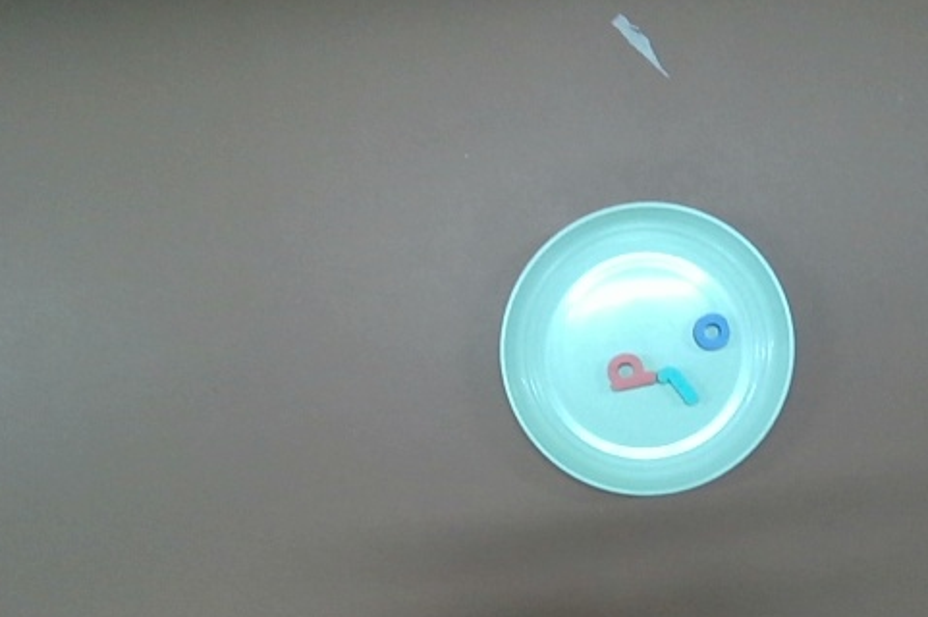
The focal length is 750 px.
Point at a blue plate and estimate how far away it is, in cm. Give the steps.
Location: (647, 342)
Endpoints: (500, 348), (793, 348)
Size in the image = 793 − 500 = 293 px
Physical size ≈ 19.8 cm
Distance from the camera = focal length × physical size ÷ size in the image = 750 × 19.8 ÷ 293 = 50.7 cm
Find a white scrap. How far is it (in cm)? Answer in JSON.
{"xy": [639, 41], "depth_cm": 51.7}
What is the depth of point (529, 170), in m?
0.53
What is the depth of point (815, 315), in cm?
52.3
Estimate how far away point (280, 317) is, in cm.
54.6
